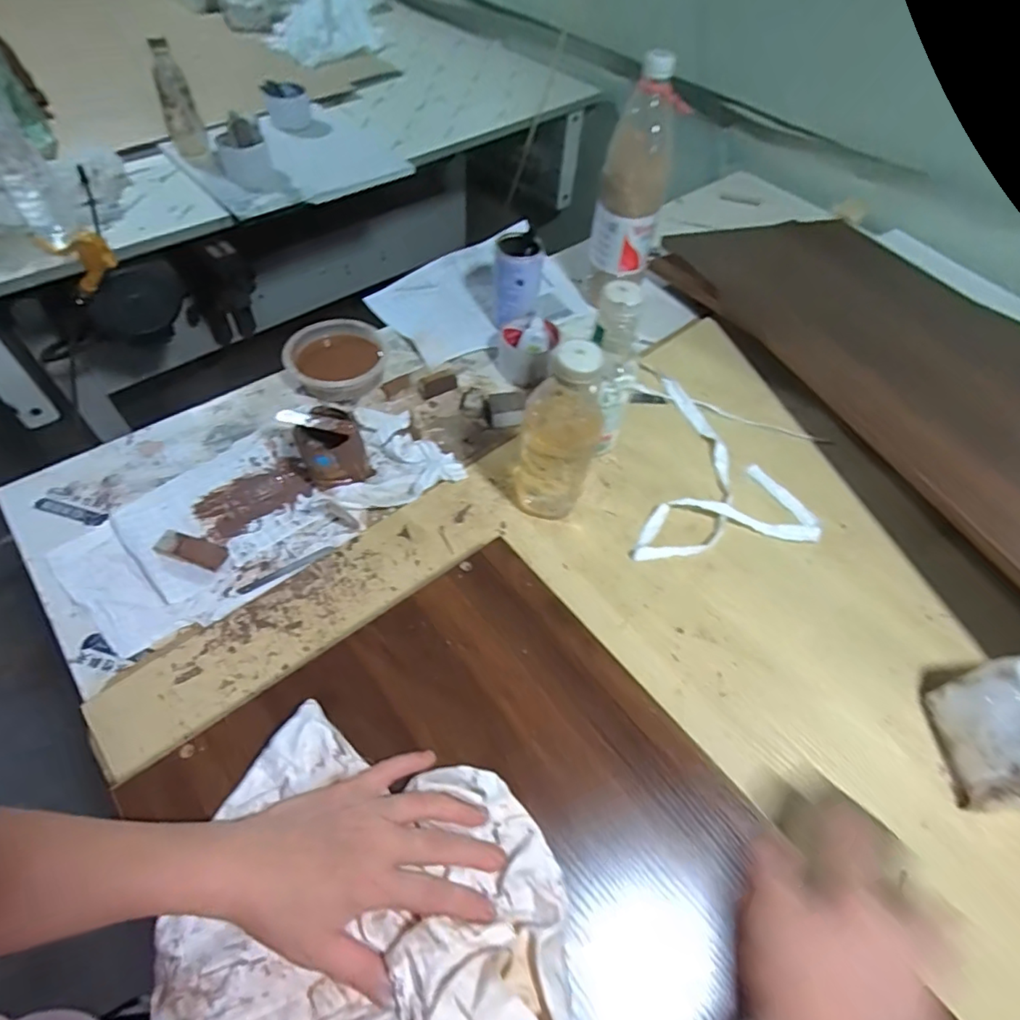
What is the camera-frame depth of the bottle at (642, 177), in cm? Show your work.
Edges: (655, 48), (595, 304)
Real size parallel to the image plane ≈ 35.5 cm
Size in the image = √((655 − 595)² + (304 − 48)²) = 263 px
Focal length ≈ 560 px
Distance from the camera = focal length × real size / size in the image = 560 × 35.5 / 263 = 75.6 cm
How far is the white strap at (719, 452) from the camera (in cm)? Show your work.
Edges: (646, 366), (646, 561)
Real size parallel to the image plane ≈ 23.0 cm
Size in the image = 561 − 366 = 195 px
Distance from the camera = focal length × real size / size in the image = 560 × 23.0 / 195 = 66.1 cm
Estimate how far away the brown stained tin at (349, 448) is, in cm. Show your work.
Edges: (317, 406), (343, 484)
Real size parallel to the image plane ≈ 9.0 cm
Size in the image = √((343 − 317)² + (484 − 406)²) = 82 px
Distance from the camera = focal length × real size / size in the image = 560 × 9.0 / 82 = 61.5 cm
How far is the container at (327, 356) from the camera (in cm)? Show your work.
Edges: (281, 361), (385, 361)
Real size parallel to the image plane ≈ 13.5 cm
Size in the image = 385 − 281 = 104 px
Distance from the camera = focal length × real size / size in the image = 560 × 13.5 / 104 = 72.7 cm
